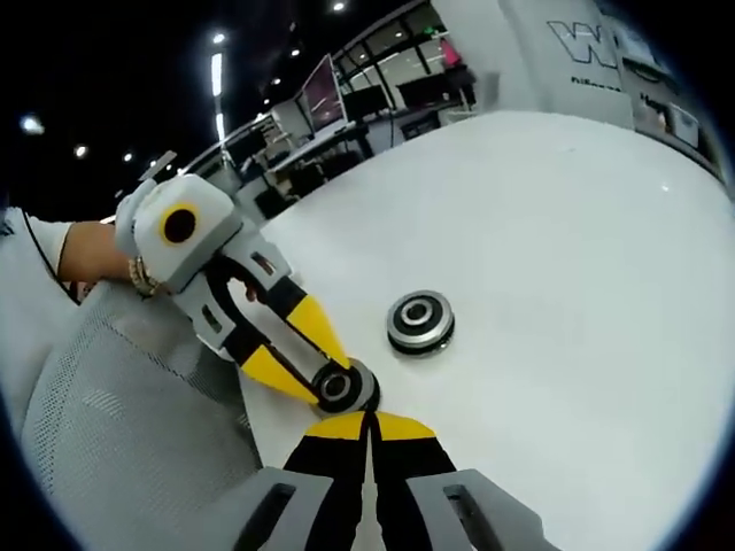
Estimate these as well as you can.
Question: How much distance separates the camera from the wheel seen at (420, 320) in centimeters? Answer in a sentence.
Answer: It's roughly 13.9 cm from the lens.

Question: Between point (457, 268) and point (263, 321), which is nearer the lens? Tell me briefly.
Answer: Point (457, 268), it seems.

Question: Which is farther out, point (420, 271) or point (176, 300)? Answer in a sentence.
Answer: Point (420, 271) is deeper.

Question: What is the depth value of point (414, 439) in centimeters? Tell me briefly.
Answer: Close to 7.7 cm.

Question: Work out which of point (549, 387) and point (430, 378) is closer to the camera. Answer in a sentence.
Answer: It looks like point (549, 387) is nearer.

